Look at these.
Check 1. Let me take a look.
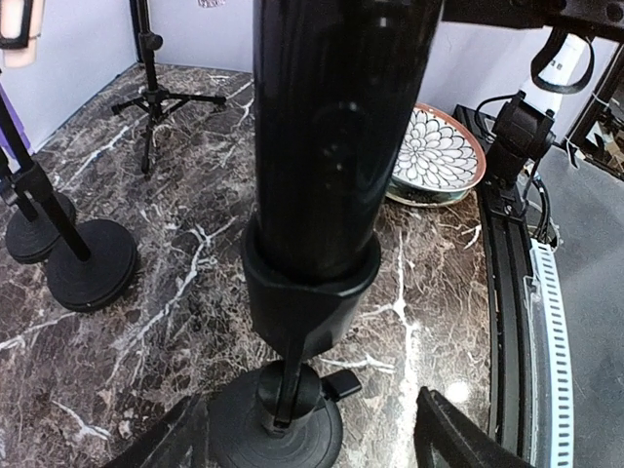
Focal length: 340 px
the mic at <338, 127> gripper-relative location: 4 mm to the right, 81 mm up and 2 mm back.
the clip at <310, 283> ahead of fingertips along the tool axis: 13 mm.
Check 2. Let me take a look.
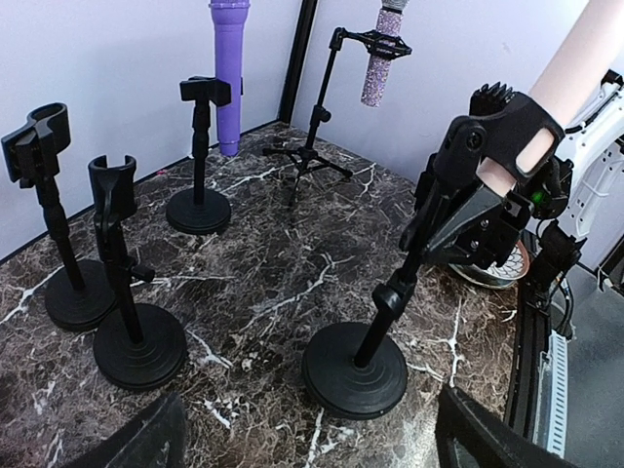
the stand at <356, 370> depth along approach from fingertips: 173 mm.
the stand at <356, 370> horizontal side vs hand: Right.
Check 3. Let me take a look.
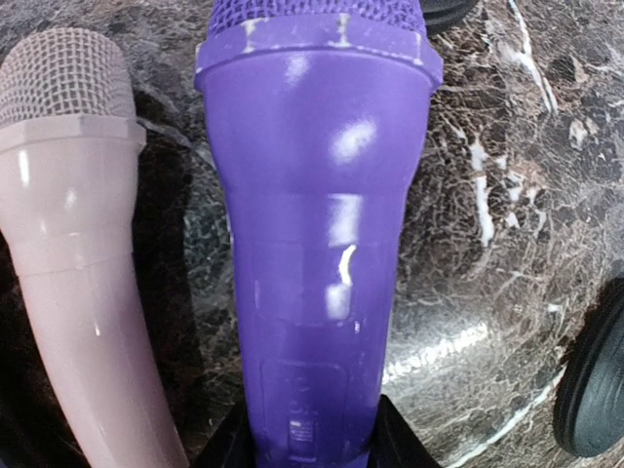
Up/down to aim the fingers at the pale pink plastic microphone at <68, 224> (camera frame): Up.
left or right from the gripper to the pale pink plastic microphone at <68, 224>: Left.
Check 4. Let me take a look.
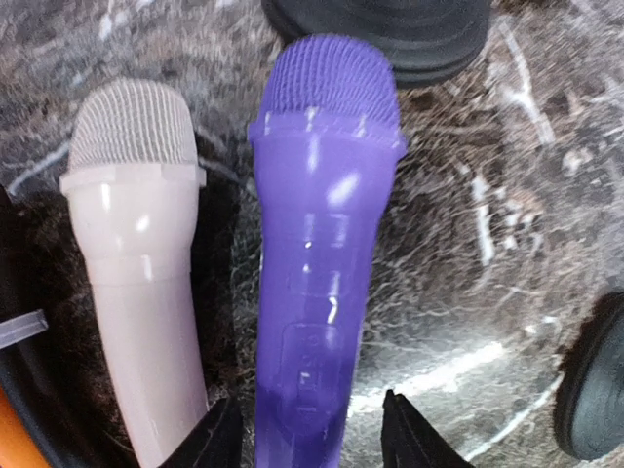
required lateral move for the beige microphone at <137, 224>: Left.
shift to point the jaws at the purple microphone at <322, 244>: 2 mm to the right and 49 mm up.
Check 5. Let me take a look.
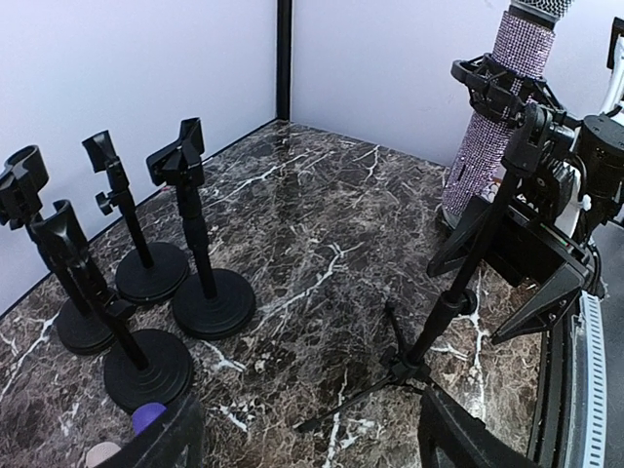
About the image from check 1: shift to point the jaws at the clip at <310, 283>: 1 mm to the left and 40 mm up.
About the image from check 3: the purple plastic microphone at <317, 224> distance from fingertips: 67 mm.
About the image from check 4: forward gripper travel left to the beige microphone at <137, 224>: 17 mm.
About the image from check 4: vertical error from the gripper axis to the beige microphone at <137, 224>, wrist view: 55 mm up.
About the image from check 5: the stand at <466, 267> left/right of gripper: Right.
